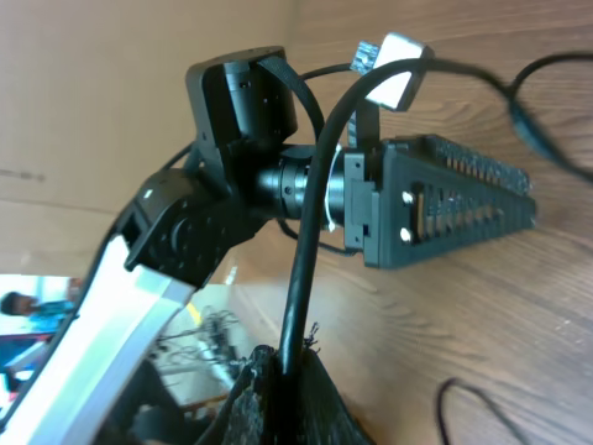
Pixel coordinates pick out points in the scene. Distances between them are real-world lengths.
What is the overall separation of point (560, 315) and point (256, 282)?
629 mm

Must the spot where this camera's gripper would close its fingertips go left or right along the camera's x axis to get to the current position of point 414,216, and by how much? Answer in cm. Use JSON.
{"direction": "right", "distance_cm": 6.4}

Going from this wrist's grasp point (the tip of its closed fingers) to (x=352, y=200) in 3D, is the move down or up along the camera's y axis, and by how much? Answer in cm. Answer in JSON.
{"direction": "up", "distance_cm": 4.7}

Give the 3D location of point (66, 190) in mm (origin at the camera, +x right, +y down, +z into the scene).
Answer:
(-445, -61, 767)

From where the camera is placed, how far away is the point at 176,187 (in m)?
0.278

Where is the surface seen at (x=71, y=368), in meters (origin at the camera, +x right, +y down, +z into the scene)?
(-0.155, 0.101, 0.273)

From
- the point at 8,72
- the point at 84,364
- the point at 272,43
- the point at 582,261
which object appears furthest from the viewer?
the point at 272,43

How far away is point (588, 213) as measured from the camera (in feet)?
1.298

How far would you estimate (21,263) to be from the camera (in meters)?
0.760

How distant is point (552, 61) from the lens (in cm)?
43.9

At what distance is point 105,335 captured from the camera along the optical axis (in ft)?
0.899

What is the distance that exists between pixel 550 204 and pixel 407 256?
297 mm

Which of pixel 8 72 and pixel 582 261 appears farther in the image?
pixel 8 72

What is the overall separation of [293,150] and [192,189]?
0.078 meters

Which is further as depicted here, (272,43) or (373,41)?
(272,43)

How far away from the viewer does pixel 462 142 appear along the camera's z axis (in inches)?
20.47

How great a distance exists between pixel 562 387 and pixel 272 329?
551mm

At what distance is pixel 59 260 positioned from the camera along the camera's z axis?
79.2cm

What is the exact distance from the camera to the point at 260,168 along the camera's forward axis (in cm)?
29.6

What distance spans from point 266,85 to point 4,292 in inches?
140.98

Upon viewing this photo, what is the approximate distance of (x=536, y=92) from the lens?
449 mm

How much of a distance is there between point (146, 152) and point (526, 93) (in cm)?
68.6

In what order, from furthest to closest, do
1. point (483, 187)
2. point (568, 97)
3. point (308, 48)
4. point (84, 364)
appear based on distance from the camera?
point (308, 48) → point (568, 97) → point (84, 364) → point (483, 187)

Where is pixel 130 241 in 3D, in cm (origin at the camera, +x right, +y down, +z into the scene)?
(-11.9, 1.4, 28.5)

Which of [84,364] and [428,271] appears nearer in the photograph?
[84,364]

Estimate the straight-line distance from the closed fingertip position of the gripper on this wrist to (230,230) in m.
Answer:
0.194

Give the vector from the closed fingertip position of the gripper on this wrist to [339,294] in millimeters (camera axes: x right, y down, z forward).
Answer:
(73, 88, 588)
